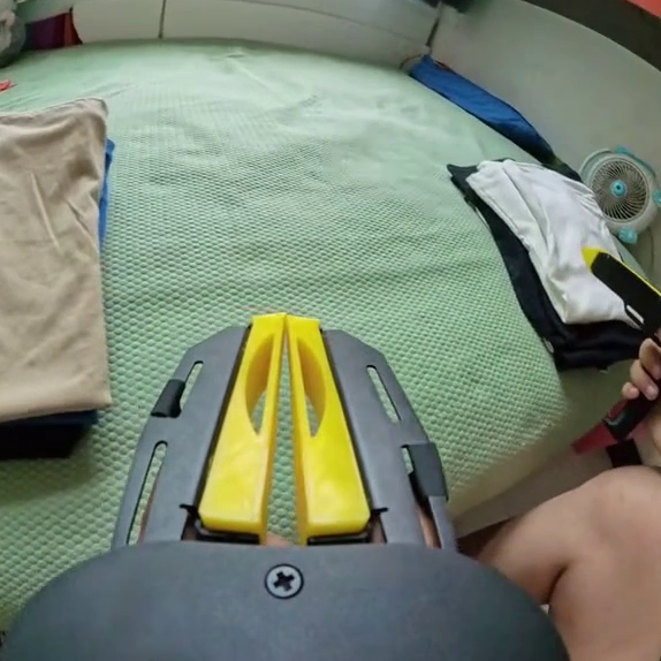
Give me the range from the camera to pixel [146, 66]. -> 24.8 in.
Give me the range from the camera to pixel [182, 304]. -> 10.1 in.
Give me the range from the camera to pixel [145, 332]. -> 9.2 in.
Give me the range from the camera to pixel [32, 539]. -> 5.1 in.
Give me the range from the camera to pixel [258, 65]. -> 31.7 in.
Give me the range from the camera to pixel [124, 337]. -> 9.0 in.
